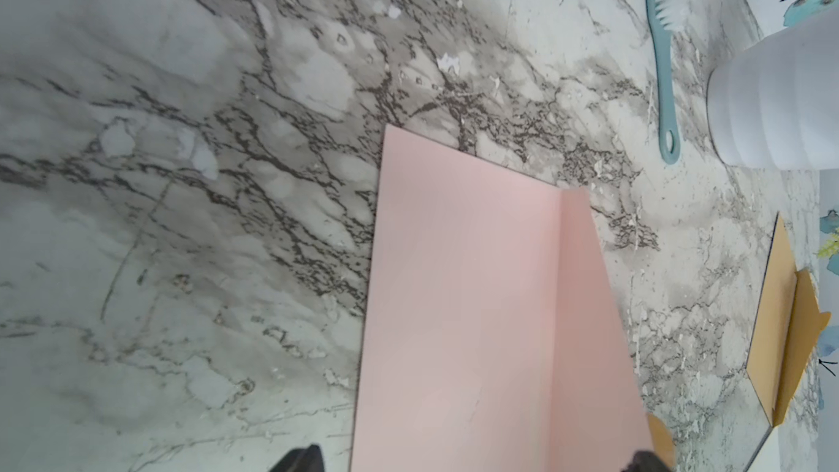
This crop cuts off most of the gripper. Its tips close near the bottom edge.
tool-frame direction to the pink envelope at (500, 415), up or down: down
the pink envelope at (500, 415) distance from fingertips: 10.0 cm
